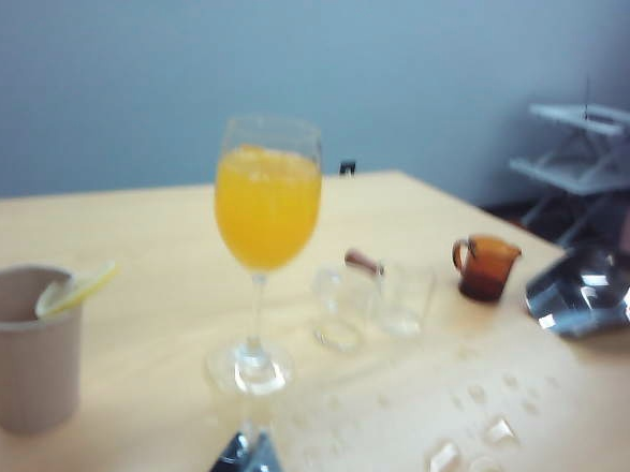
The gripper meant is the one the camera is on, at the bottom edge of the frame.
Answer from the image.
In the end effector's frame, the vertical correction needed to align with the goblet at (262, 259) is 8.6 cm down.
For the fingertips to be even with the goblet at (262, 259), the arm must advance 23.3 cm.
